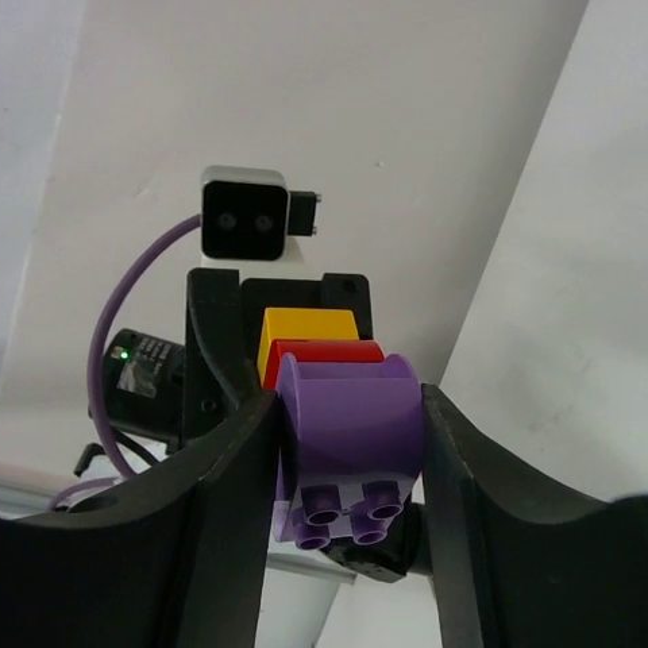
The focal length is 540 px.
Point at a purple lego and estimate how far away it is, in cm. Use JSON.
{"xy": [351, 469], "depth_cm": 12.4}
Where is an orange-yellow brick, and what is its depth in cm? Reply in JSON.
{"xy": [282, 323], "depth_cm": 19.5}
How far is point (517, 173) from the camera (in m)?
0.724
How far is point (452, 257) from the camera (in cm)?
74.7
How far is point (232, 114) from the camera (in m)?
0.657
